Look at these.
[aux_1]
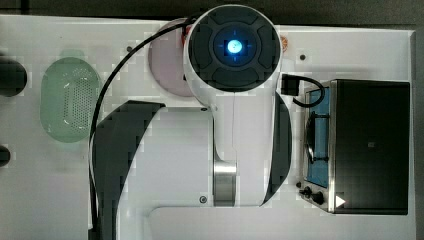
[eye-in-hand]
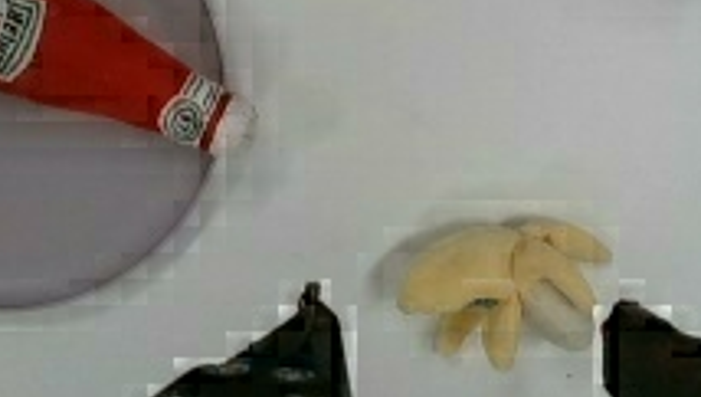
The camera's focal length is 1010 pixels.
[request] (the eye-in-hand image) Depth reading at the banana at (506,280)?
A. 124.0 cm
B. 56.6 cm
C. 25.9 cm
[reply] B
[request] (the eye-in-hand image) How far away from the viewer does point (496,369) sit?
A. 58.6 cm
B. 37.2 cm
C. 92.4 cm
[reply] A
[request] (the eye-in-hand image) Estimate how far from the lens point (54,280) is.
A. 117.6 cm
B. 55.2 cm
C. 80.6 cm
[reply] B
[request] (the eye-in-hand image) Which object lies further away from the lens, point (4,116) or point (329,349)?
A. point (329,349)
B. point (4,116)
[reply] B
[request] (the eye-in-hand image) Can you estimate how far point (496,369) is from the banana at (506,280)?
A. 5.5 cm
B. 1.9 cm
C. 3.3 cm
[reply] A
